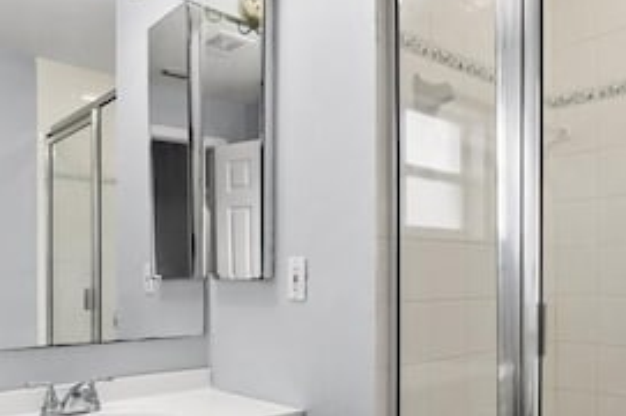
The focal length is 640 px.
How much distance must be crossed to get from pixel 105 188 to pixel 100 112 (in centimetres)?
22

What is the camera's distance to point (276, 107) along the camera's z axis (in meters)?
1.88

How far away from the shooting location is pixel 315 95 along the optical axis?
5.77 feet

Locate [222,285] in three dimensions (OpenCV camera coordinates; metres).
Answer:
(-0.29, 0.26, 2.02)

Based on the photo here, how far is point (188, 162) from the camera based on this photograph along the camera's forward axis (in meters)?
2.00

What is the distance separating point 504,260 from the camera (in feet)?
4.58

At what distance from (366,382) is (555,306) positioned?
481mm

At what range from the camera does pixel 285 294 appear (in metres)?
1.78

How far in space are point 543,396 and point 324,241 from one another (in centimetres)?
66

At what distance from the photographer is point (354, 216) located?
161 centimetres

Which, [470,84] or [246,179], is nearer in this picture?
[470,84]

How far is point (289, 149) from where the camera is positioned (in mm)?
1822

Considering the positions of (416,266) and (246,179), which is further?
(246,179)

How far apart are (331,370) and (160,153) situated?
34.3 inches

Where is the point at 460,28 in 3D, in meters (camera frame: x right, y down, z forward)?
(0.36, -0.42, 1.59)

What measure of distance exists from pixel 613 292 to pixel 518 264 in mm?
664

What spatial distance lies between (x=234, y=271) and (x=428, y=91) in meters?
0.75

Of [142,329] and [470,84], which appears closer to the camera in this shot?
[470,84]

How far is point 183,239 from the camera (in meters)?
1.98

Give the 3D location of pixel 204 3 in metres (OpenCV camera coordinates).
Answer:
(-0.35, -0.64, 2.13)

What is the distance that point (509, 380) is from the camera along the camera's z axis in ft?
4.49
